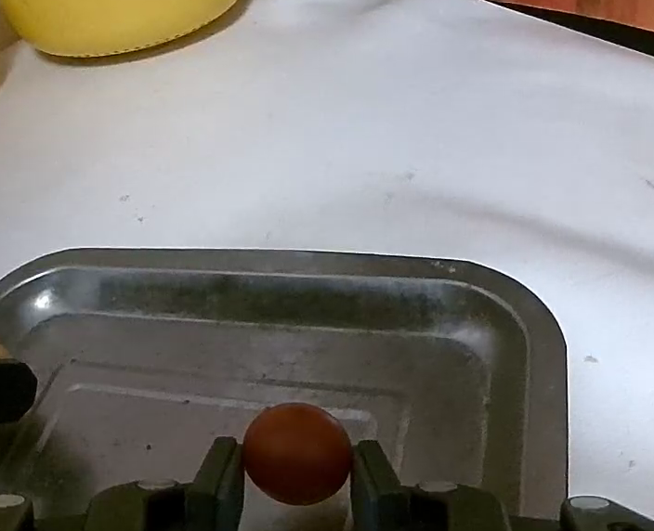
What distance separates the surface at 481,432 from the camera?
approx. 184 millimetres
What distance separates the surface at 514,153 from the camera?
approx. 309 millimetres
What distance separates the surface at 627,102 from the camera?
approx. 343 millimetres
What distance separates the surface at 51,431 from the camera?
approx. 203 millimetres
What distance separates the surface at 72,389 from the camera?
approx. 216 millimetres
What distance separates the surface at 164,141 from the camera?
approx. 338 millimetres
